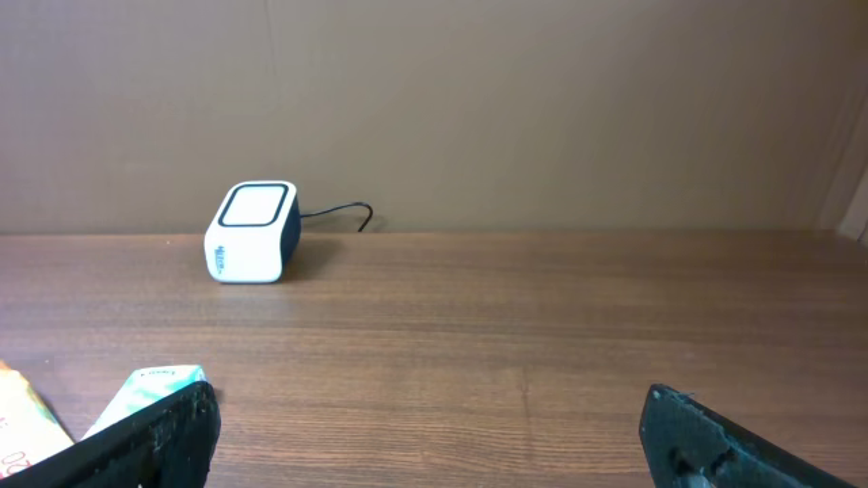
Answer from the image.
Looking at the gripper, is the yellow packet at (34, 438) off to its left or its right?
Answer:
left
Depth estimate for the yellow packet at (34, 438), please.
Answer:
0.295 meters
